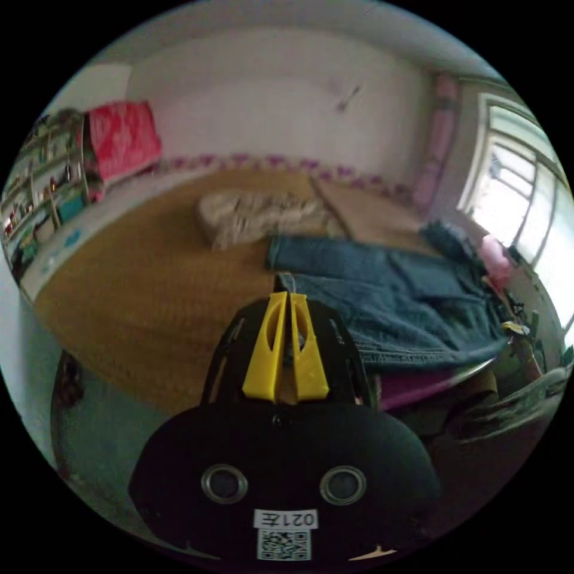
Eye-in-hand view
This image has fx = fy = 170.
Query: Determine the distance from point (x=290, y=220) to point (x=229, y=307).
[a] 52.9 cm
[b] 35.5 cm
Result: [b] 35.5 cm
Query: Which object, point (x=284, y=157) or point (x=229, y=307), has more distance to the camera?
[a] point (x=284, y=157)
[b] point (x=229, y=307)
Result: [a] point (x=284, y=157)
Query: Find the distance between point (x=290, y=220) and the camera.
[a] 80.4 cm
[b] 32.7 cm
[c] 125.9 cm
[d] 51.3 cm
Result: [d] 51.3 cm
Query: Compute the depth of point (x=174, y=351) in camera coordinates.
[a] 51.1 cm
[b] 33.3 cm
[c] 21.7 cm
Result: [c] 21.7 cm
